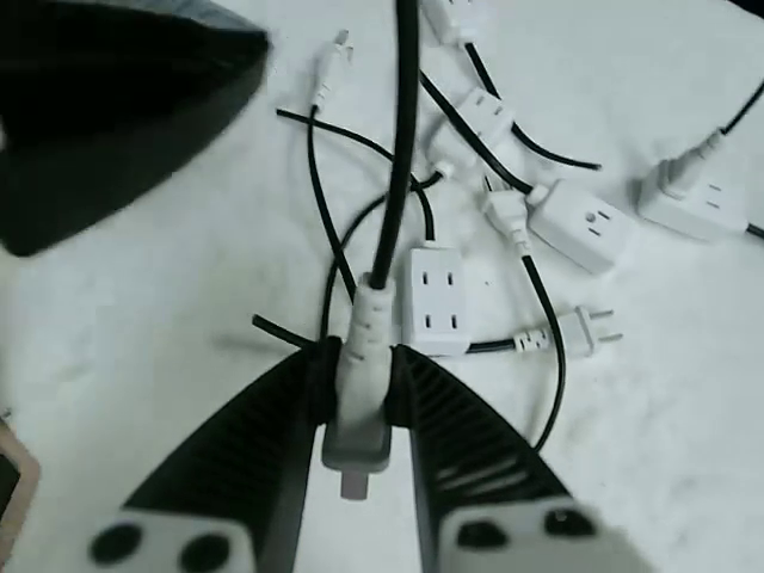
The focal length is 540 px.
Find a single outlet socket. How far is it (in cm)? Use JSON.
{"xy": [585, 228], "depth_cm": 27.3}
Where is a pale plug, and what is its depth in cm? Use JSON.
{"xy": [356, 412], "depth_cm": 12.3}
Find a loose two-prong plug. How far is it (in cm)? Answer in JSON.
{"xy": [579, 328], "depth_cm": 26.0}
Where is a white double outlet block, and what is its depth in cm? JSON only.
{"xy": [436, 300], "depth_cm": 25.2}
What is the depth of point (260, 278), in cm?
27.0
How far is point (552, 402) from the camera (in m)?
0.253
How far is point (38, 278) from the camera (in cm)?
25.9
